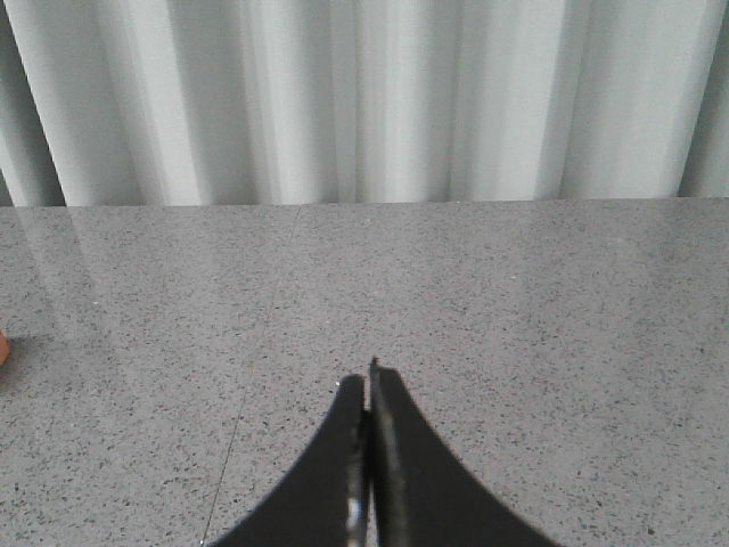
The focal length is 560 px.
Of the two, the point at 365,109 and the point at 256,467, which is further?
the point at 365,109

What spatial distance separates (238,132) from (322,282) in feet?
0.806

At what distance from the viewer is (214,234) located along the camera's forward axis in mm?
602

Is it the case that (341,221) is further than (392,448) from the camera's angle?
Yes

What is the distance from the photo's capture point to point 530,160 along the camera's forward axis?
645mm

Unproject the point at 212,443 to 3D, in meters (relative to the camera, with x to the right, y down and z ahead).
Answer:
(-0.093, 0.116, 0.355)

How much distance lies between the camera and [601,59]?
0.614 meters

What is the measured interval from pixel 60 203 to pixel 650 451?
26.72 inches

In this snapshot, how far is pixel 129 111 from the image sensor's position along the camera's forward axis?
2.107 ft

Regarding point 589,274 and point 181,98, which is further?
point 181,98

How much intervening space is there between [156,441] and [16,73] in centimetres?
47.7

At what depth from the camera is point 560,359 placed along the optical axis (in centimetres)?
41.7

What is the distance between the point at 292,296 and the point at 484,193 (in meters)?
0.308

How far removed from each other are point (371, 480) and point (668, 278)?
498 millimetres

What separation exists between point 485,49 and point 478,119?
0.248ft

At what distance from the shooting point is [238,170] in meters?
0.678

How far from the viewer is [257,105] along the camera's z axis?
640 millimetres

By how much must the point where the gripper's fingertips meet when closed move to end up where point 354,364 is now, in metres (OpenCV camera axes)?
(-0.007, 0.045, 0.301)

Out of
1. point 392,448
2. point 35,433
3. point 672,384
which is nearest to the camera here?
point 392,448

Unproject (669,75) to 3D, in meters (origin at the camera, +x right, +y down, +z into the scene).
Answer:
(0.326, -0.195, 0.599)

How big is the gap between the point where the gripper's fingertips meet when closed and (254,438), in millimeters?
265

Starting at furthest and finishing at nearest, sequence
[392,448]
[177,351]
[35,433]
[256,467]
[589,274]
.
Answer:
[589,274]
[177,351]
[35,433]
[256,467]
[392,448]

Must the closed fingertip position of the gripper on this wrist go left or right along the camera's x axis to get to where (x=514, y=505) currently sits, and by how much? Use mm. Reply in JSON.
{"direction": "right", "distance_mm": 82}

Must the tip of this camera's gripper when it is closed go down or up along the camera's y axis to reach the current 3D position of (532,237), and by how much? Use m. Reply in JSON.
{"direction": "up", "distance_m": 0.055}

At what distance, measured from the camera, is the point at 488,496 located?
71 mm

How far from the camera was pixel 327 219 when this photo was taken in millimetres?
626

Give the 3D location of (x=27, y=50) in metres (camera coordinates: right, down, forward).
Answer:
(-0.344, -0.217, 0.585)
